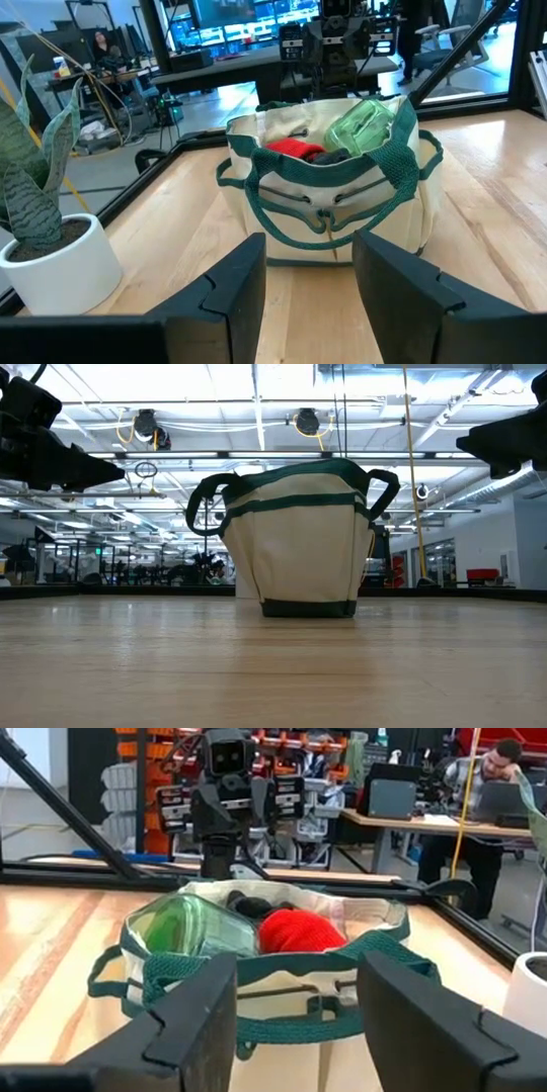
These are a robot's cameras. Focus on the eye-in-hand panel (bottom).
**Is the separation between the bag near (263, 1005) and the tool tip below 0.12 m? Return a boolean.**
False

